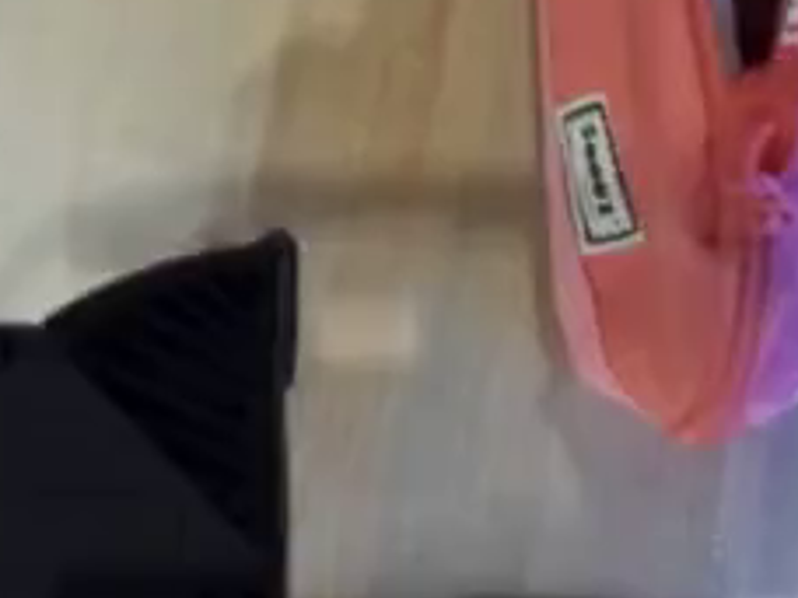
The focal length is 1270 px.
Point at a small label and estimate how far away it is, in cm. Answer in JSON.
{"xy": [603, 208], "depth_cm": 29.3}
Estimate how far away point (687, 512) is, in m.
0.34
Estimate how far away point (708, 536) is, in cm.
33.4
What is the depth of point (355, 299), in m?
0.35
